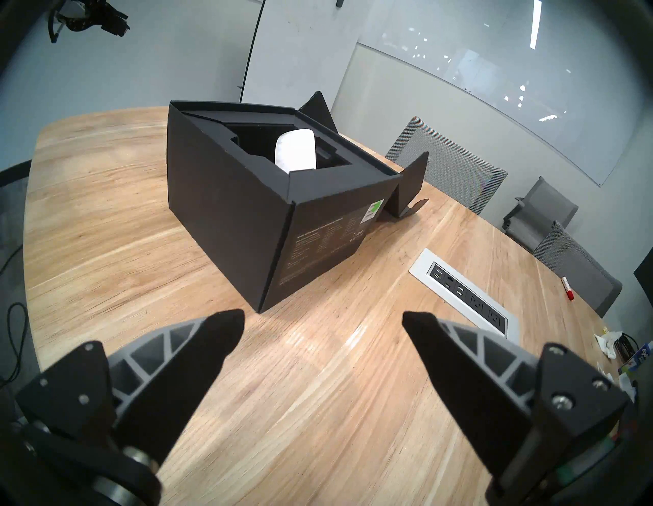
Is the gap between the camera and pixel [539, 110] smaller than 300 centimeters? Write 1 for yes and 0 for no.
1
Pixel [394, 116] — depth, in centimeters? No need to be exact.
Roughly 243 centimeters.
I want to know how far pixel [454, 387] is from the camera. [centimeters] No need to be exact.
Roughly 7 centimeters.
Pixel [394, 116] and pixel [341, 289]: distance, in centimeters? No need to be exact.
Roughly 259 centimeters.
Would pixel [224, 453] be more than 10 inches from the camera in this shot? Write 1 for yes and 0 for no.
0
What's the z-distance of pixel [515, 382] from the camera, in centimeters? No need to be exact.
Roughly 6 centimeters.
